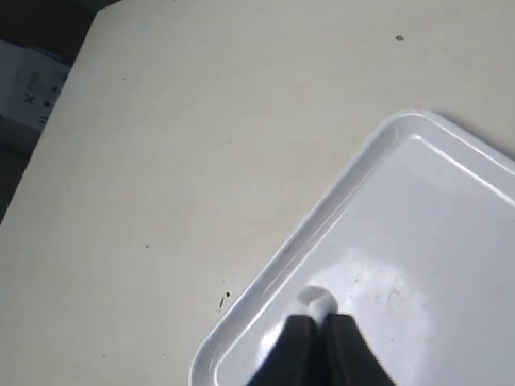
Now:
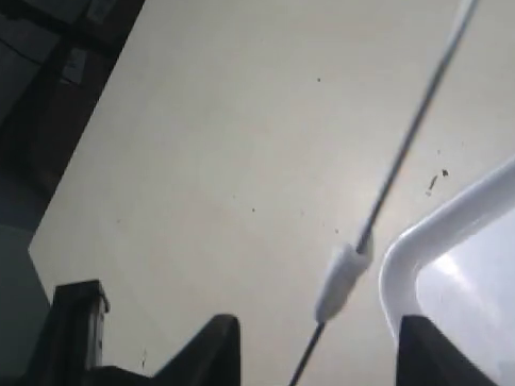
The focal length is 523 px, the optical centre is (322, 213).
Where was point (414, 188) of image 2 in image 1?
[210, 309]
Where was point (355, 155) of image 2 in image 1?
[173, 295]
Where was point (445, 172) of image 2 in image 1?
[228, 294]
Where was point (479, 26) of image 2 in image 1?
[238, 195]
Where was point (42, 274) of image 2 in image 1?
out of view
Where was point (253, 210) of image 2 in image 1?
[104, 355]
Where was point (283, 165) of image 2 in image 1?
[125, 314]
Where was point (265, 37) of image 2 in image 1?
[108, 219]
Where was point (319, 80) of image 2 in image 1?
[147, 245]
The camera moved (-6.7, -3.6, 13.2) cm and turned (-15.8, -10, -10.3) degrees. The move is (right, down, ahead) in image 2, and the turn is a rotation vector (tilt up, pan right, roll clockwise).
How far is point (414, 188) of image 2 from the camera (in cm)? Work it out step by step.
Match in image 1: (210, 309)
Lens distortion: small
Without the rotation = (210, 309) rotated by (15.8, 10, 10.3) degrees = (302, 151)
Disparity in x = 302 - 414 = -112 px
Pixels from centre = 302 - 322 = -20 px
Depth = (focal length * move right - pixels from centre * move ahead) / disparity = (523 * (-6.7) - (-20) * 13.2) / (-112) = (-3504.1 - (-264)) / (-112) = -3240.1 / (-112) = 28.9 cm
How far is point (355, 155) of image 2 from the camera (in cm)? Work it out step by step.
Match in image 1: (173, 295)
Lens distortion: small
Without the rotation = (173, 295) rotated by (15.8, 10, 10.3) degrees = (269, 131)
Disparity in x = 269 - 355 = -86 px
Pixels from centre = 269 - 322 = -53 px
Depth = (focal length * move right - pixels from centre * move ahead) / disparity = (523 * (-6.7) - (-53) * 13.2) / (-86) = (-3504.1 - (-699.6)) / (-86) = -2804.5 / (-86) = 32.6 cm
